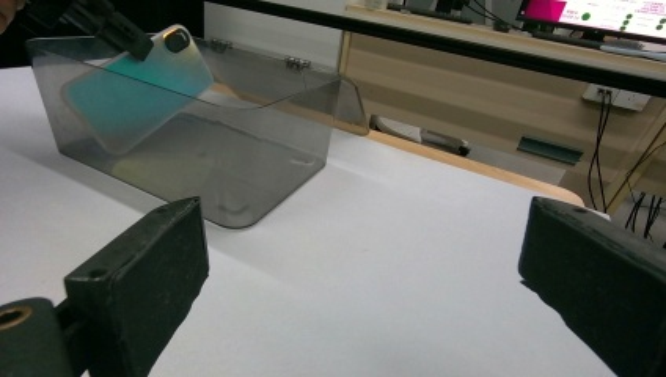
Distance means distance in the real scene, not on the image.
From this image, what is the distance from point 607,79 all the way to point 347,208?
3.091 ft

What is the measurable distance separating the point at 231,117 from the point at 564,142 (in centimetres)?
138.5

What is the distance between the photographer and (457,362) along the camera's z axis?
19.3cm

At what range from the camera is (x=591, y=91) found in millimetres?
1130

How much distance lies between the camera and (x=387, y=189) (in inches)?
14.02

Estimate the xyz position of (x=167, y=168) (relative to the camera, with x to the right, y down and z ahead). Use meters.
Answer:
(-0.126, -0.015, 0.259)

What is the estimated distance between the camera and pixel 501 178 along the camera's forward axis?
470 mm

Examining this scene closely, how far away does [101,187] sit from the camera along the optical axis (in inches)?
11.20

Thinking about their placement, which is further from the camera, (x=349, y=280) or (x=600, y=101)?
(x=600, y=101)

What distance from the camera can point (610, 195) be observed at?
1250 mm

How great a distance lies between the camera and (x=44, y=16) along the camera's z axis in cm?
30.2

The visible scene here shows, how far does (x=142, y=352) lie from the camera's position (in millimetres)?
63

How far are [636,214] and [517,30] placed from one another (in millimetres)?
813

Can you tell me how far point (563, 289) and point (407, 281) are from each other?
170 mm

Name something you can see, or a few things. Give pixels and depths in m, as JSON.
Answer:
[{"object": "box", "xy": [267, 157], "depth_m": 0.252}, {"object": "phone", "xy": [134, 87], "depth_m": 0.236}]

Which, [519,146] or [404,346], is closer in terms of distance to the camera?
[404,346]

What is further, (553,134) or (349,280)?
(553,134)

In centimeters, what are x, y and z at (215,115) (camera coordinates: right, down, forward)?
(-7.4, -4.6, 21.8)
